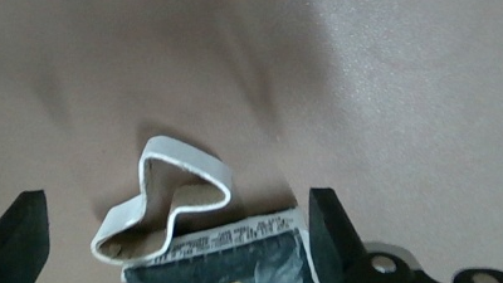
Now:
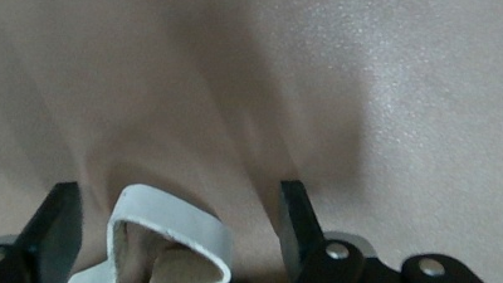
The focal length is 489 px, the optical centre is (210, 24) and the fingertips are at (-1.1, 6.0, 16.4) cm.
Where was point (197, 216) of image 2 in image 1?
[205, 157]
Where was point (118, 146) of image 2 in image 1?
[143, 107]
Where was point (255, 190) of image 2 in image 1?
[249, 138]
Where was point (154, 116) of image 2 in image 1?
[170, 84]
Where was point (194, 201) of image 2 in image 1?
[202, 148]
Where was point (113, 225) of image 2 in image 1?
[143, 162]
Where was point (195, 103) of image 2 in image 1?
[201, 73]
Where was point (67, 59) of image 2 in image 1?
[102, 39]
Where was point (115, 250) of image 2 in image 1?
[145, 181]
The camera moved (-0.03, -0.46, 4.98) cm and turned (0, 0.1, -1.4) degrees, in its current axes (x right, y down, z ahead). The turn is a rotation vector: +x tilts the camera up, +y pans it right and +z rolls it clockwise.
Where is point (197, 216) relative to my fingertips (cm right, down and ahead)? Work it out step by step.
In image 1: (205, 157)
Lens distortion: small
Corrected for the turn = (205, 157) rotated by (0, -0.1, 1.4) degrees = (201, 157)
Shift in y = 157 - 216 = -59 px
Pixels from centre = 157 - 24 = 133 px
Depth = (focal length * move down - pixels from centre * move ahead) / shift = (489 * (-0.46) - 133 * 4.98) / (-59) = (-224.94 - 662.34) / (-59) = -887.28 / (-59) = 15.0 cm
Right of the camera = (x - centre x) * depth / focal length = (197 - 210) * 15.0 / 489 = -0.4 cm
Down from the camera = (y - centre y) * depth / focal length = (216 - 24) * 15.0 / 489 = 5.9 cm
Offset = (right, down, depth) - fingertips = (-0.4, 5.9, 15.0) - (-1.1, 6.0, 16.4) = (0.7, -0.1, -1.4) cm
Between the fingers? yes
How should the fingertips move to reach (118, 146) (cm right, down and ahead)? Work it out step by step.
In image 1: (143, 107)
Lens distortion: small
Corrected for the turn = (143, 107) rotated by (0, -0.1, 1.4) degrees = (140, 105)
Shift in y = 105 - 146 = -41 px
Pixels from centre = 105 - 24 = 81 px
Depth = (focal length * move down - pixels from centre * move ahead) / shift = (489 * (-0.46) - 81 * 4.98) / (-41) = (-224.94 - 403.38) / (-41) = -628.32 / (-41) = 15.3 cm
Right of the camera = (x - centre x) * depth / focal length = (118 - 210) * 15.3 / 489 = -2.9 cm
Down from the camera = (y - centre y) * depth / focal length = (146 - 24) * 15.3 / 489 = 3.8 cm
Offset = (right, down, depth) - fingertips = (-2.9, 3.8, 15.3) - (-1.1, 6.0, 16.4) = (-1.8, -2.2, -1.1) cm
Between the fingers? no
